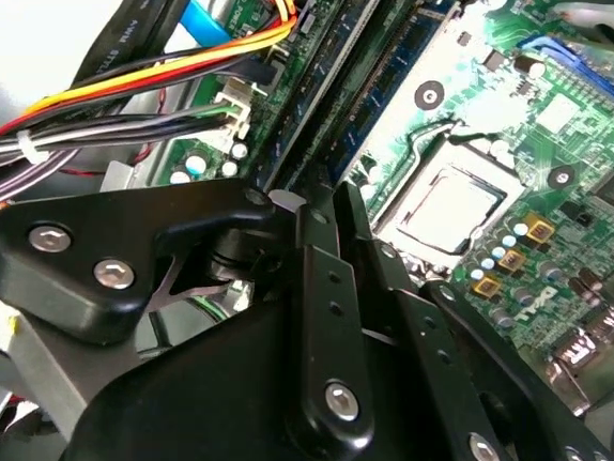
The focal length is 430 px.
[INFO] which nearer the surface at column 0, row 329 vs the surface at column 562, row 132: The surface at column 0, row 329.
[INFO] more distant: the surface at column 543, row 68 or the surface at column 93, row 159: The surface at column 93, row 159.
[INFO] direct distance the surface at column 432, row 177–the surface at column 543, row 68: 5.5 cm.
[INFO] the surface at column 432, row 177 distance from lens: 17.8 cm.
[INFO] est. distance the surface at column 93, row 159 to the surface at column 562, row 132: 20.0 cm.
